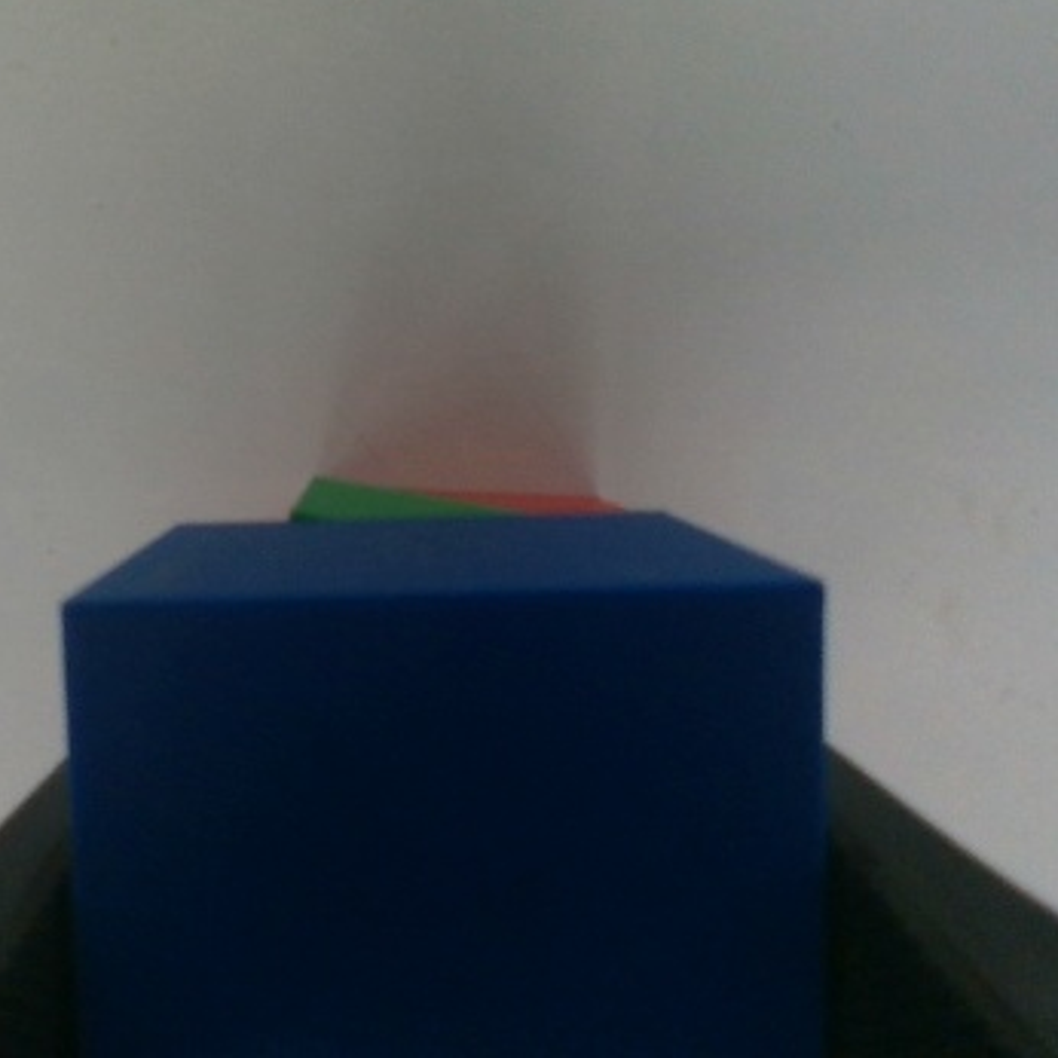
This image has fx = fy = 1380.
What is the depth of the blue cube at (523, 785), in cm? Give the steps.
Real size ≈ 5.2 cm
Endpoints: (71, 785), (821, 785)
Size in pixels = 821 − 71 = 750 px
Depth = focal length × real size ÷ size in pixels = 1380 × 5.2 ÷ 750 = 9.6 cm
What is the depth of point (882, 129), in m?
0.233
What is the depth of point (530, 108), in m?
0.234
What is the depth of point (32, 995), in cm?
8.8
